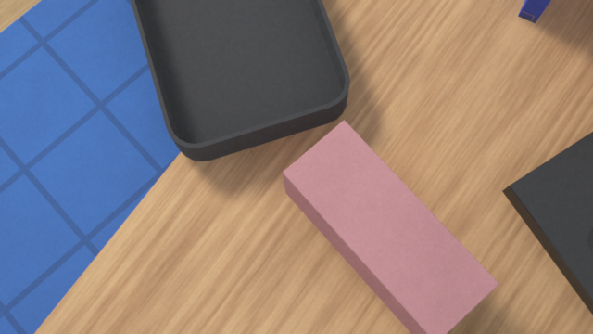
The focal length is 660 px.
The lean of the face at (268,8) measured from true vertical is 90 deg.
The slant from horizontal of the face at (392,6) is 0 deg.
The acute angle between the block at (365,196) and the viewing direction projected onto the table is 37 deg.
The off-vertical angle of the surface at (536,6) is 0 deg.
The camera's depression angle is 75 deg.
